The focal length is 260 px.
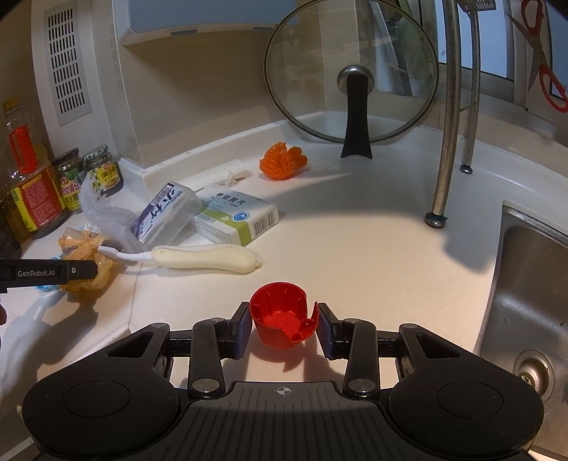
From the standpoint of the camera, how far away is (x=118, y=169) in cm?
47.3

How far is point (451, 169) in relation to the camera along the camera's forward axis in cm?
24.0

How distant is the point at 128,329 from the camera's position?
0.202 m

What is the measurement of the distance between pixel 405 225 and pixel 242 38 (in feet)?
1.390

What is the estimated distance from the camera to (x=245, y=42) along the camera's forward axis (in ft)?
1.251

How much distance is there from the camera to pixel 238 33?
1.189 feet

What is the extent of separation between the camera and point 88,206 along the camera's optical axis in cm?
24.9

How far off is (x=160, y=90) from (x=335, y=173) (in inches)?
12.28

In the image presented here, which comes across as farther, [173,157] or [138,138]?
[173,157]

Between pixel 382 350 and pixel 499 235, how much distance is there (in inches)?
12.26

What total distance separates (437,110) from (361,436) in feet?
1.939

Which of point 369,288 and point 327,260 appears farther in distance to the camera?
point 327,260

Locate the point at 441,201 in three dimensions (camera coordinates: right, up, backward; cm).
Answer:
(18.4, 5.0, -26.5)

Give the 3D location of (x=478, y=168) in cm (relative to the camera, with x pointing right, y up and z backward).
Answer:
(38.8, 15.2, -40.6)

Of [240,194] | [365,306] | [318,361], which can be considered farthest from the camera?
[240,194]

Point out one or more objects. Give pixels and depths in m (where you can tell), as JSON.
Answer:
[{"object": "wrapper", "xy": [88, 248], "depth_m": 0.224}, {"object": "steel sink", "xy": [533, 301]}, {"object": "broken red cap", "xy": [279, 312], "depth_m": 0.146}, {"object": "glass pot lid", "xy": [351, 74]}, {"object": "orange scrubber", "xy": [282, 161], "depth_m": 0.392}]

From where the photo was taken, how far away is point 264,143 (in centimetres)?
50.0

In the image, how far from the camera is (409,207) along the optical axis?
0.319 metres
